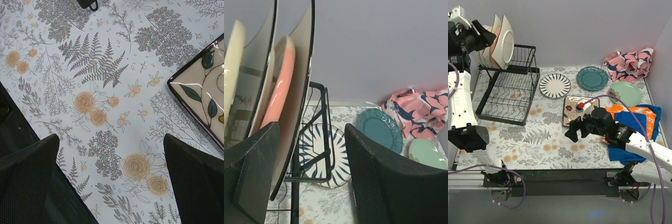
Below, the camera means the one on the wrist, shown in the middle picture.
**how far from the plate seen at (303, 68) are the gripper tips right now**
79 millimeters.

